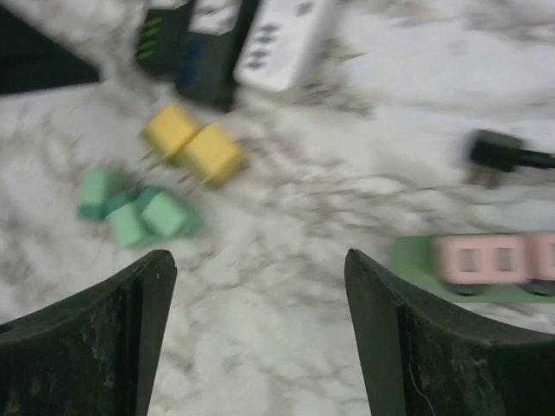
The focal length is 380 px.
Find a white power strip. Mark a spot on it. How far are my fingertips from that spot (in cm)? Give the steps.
Where the fingertips would meet: pixel (257, 258), depth ≈ 14.9 cm
White power strip: pixel (292, 22), depth ≈ 29.6 cm
Forward = object depth - fingertip depth = 29.6 - 14.9 = 14.7 cm
Right of the fingertips ≈ 2.2 cm
Down from the fingertips ≈ -16.8 cm
Distance = √(forward² + right² + down²) = √(14.7² + 2.2² + (-16.8)²) = 22.4 cm
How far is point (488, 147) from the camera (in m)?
0.245
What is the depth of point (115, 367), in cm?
9.6
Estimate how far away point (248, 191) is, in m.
0.329
